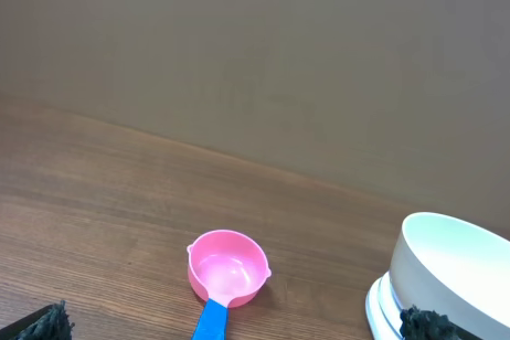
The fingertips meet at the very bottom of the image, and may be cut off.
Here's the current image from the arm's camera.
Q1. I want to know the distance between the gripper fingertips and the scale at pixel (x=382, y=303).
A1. About 0.285 m

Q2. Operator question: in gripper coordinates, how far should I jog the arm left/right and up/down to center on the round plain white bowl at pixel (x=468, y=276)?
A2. Right: 0.241 m; down: 0.170 m

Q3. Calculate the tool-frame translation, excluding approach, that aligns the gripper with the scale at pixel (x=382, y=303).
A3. Right: 0.132 m; down: 0.165 m

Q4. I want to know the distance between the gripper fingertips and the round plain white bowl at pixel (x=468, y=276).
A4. About 0.378 m

